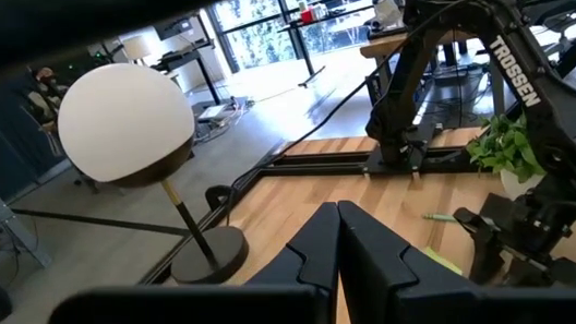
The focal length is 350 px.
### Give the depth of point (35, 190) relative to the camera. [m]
That's 4.60 metres.

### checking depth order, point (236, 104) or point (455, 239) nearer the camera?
Point (455, 239) is in front.

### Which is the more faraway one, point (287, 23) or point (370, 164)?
Probably point (287, 23).

